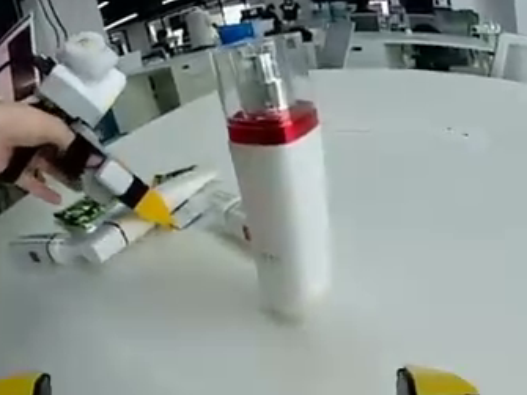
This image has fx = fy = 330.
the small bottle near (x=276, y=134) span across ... 4.4 cm
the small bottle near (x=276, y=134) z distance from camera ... 14.3 cm
